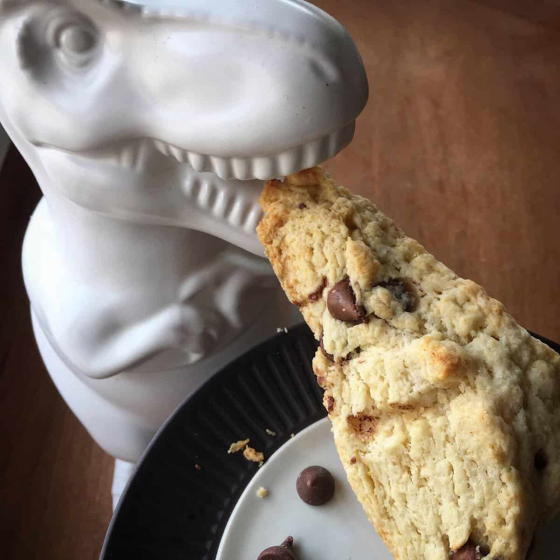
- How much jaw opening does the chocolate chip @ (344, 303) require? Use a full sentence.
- The chocolate chip @ (344, 303) is roughly 10mm across.
